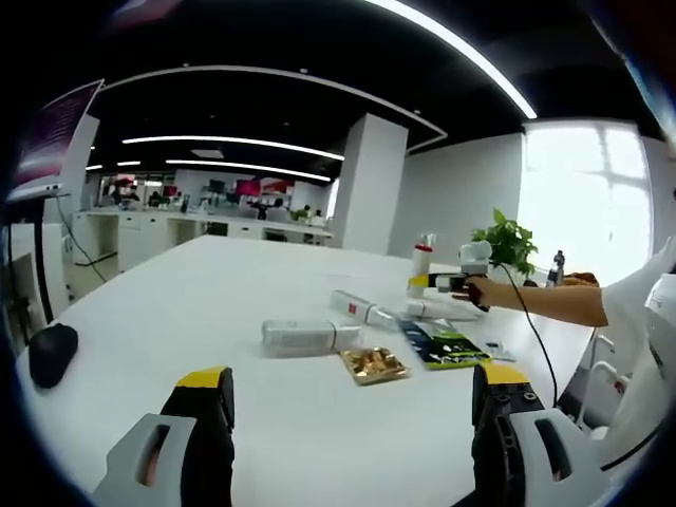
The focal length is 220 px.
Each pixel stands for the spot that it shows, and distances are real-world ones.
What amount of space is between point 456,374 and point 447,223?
9.992ft

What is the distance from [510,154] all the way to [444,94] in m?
1.074

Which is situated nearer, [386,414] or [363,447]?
[363,447]

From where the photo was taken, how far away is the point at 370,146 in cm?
279.7

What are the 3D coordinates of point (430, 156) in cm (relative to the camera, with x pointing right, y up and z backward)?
(139.2, 184.3, -326.8)

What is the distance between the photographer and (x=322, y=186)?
5123 millimetres

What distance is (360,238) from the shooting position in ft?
9.872

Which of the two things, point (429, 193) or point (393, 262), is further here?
point (429, 193)

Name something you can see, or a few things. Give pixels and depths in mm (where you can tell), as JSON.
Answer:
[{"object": "green potted plant", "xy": [509, 243], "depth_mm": 830}, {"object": "dark green packet", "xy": [446, 344], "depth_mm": 296}, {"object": "red band", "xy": [354, 308]}, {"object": "black mouse", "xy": [52, 353]}, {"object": "small gold packet", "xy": [373, 364], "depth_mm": 231}, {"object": "white table", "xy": [190, 306], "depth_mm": 260}]

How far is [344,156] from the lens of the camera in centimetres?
325.1

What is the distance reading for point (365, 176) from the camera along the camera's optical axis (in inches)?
113.00

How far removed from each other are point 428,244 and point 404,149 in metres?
3.041

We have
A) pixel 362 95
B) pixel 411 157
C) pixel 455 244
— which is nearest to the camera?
pixel 362 95

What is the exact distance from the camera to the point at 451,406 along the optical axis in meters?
0.170

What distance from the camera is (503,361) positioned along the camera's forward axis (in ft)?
0.838

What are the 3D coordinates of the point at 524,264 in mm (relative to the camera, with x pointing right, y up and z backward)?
(825, 7, -806)

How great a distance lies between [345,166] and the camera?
316.4 cm

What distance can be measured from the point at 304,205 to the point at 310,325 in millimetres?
5134
